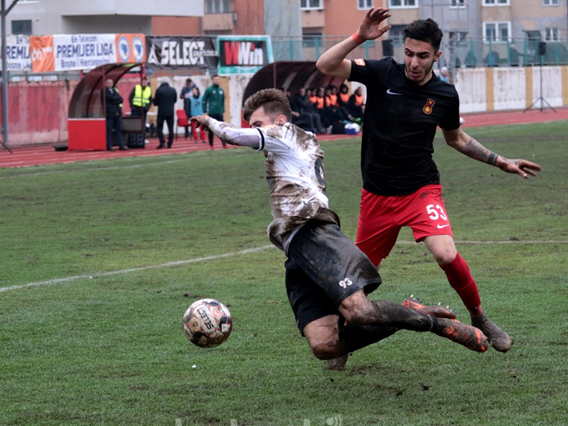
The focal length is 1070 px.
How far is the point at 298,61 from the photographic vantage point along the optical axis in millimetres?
39582

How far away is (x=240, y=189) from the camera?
19.2m

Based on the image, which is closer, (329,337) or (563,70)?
(329,337)

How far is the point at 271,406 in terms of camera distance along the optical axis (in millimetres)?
5699

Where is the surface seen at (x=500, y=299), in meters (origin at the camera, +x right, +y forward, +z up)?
(1.74, 8.66, -0.70)

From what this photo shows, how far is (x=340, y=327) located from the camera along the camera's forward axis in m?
6.19

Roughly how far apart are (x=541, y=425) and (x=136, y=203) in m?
12.6

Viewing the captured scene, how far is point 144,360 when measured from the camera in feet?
22.4

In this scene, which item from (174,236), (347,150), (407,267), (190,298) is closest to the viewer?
(190,298)

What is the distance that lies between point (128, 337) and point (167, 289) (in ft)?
6.45

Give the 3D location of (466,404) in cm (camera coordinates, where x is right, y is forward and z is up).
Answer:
(96, 566, -101)

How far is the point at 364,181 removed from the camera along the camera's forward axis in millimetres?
6895

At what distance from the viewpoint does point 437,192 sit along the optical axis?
6733 mm

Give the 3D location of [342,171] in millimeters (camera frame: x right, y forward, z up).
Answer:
(1201, 22140, 855)

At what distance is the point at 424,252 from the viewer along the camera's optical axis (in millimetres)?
11708

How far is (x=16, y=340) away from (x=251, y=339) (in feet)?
5.43

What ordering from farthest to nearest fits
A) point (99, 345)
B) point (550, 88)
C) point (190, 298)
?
point (550, 88) > point (190, 298) > point (99, 345)

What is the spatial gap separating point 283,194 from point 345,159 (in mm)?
19406

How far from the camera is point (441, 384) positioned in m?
6.09

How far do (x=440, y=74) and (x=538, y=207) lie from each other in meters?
30.2

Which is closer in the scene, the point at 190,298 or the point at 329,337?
the point at 329,337

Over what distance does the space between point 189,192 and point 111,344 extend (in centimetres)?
1154

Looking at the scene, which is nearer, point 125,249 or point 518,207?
point 125,249
